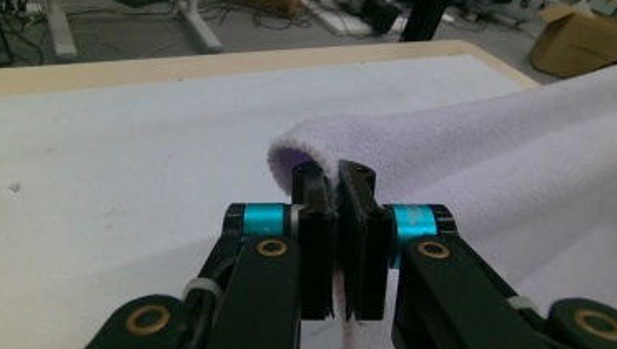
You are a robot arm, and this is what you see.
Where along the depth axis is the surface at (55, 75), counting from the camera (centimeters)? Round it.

27 centimeters.

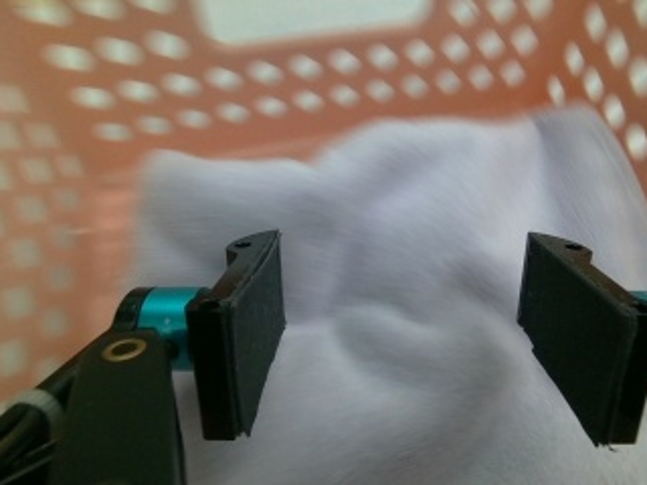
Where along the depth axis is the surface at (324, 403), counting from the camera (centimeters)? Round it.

15 centimeters.

